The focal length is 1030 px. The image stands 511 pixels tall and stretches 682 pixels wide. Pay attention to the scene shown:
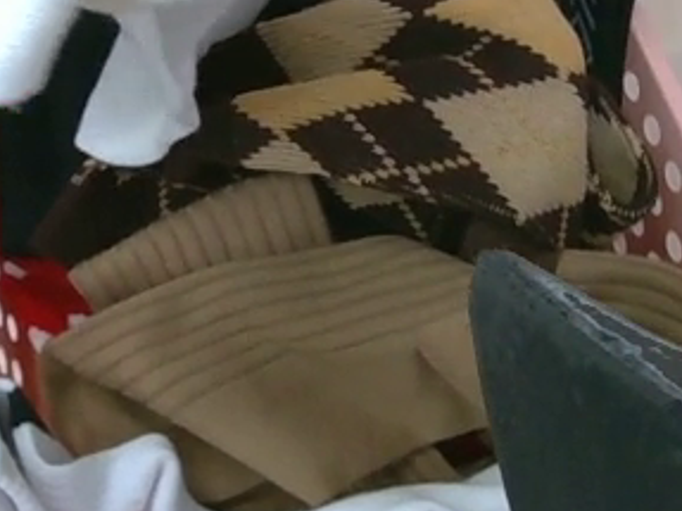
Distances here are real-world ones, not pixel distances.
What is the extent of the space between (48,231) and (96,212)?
0.015 m

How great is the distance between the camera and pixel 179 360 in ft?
0.956

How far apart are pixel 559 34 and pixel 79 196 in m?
0.138

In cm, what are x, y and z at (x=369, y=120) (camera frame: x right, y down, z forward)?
(0.6, -3.4, 25.7)

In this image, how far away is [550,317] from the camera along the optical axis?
4.91 inches

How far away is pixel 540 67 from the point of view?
26.1 cm

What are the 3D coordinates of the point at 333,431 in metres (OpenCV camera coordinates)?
(-0.003, 0.047, 0.288)

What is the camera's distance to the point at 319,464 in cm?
28.5

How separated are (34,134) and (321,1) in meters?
0.094

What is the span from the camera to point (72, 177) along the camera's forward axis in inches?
11.64

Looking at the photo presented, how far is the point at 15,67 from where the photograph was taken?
0.152 metres

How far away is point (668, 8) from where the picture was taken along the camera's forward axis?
40.1cm

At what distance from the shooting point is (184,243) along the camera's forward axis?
11.80 inches

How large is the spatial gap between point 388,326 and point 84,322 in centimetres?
8.8

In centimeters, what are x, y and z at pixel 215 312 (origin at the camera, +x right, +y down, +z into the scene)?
(-3.7, 1.6, 29.5)

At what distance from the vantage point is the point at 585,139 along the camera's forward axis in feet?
0.879

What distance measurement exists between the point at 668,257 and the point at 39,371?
0.188 metres
